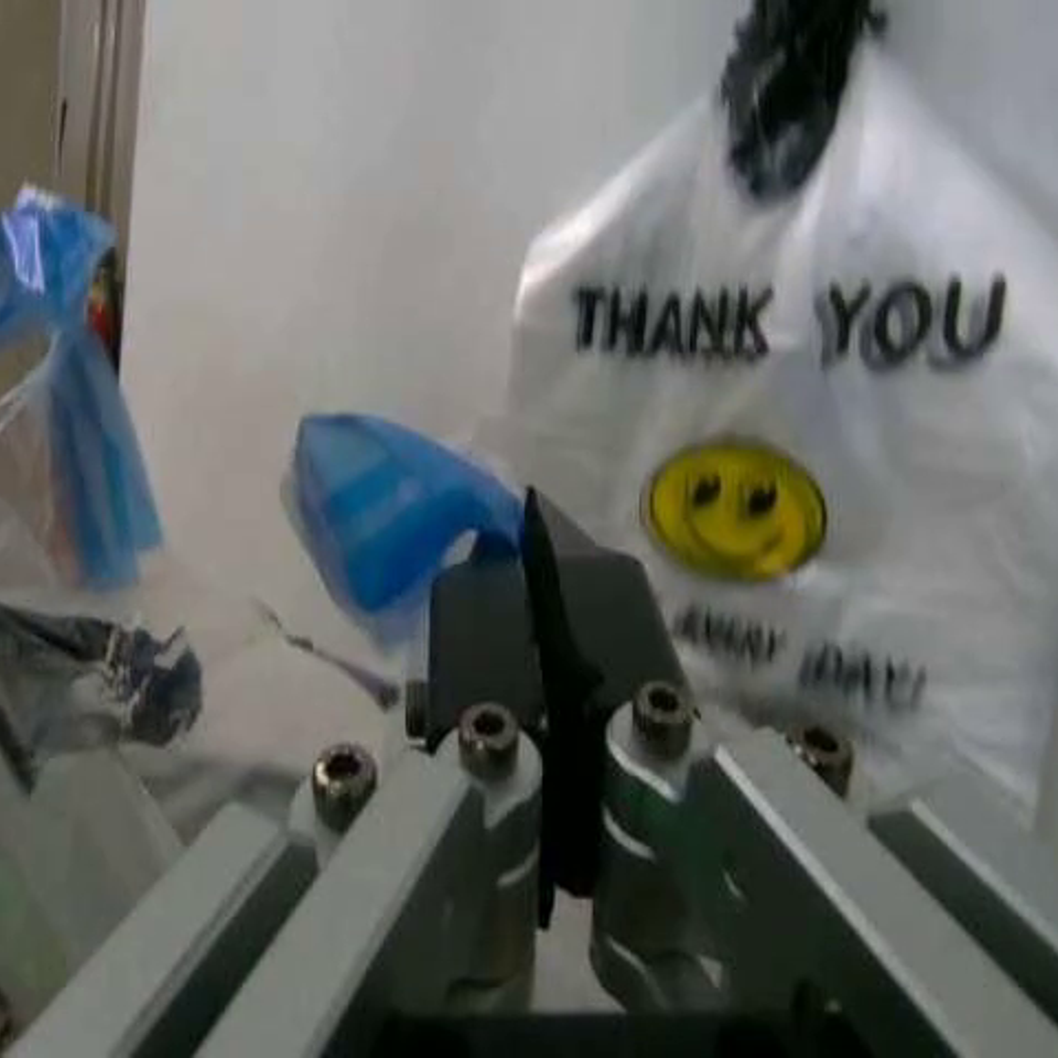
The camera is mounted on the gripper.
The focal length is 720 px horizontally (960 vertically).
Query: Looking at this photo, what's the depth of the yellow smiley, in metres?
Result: 0.417
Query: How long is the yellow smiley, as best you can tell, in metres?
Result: 0.103
